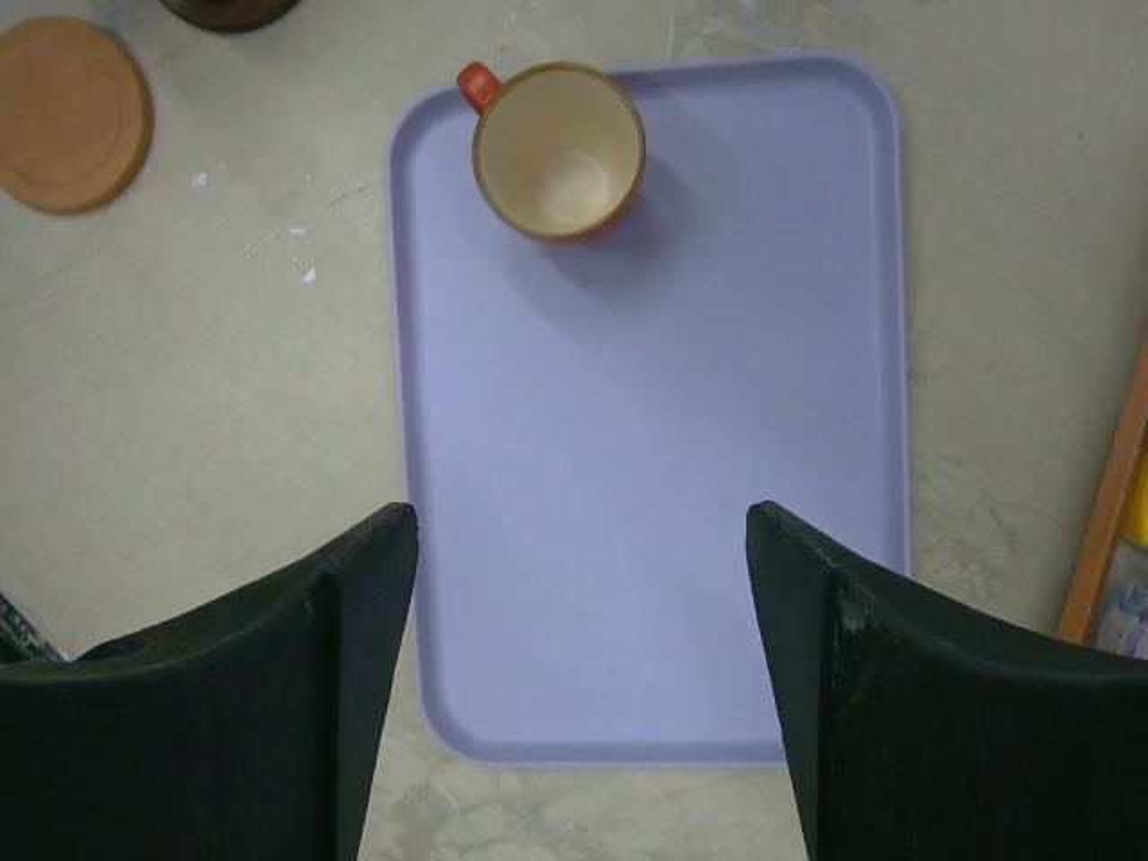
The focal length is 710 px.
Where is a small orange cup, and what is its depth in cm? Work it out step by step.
Pixel: (560, 135)
Endpoints: (551, 63), (551, 239)
Apparent span = 239 - 63 = 176 px
Real span ~ 6.4 cm
Distance = focal length * real span / apparent span = 710 * 6.4 / 176 = 25.8 cm
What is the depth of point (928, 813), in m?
0.072
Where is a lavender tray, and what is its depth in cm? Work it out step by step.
Pixel: (628, 386)
Endpoints: (641, 70), (665, 764)
Apparent span = sqrt((665 - 641)**2 + (764 - 70)**2) = 694 px
Real span ~ 31.1 cm
Distance = focal length * real span / apparent span = 710 * 31.1 / 694 = 31.8 cm
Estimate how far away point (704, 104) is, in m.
0.307
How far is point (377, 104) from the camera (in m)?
0.323
